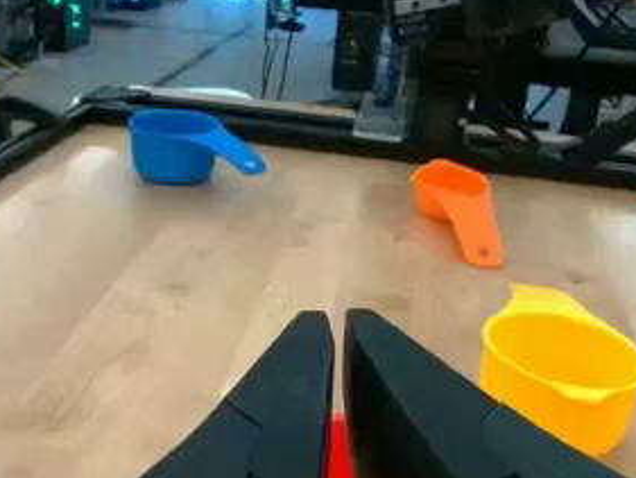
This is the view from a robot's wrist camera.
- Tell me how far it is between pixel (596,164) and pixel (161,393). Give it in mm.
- 539 mm.
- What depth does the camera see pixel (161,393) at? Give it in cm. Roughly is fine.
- 37 cm.
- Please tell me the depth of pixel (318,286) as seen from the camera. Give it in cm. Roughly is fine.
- 49 cm.
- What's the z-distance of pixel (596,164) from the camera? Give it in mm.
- 746 mm.
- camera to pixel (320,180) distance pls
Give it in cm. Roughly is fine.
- 68 cm.
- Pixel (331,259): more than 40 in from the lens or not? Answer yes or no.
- No.
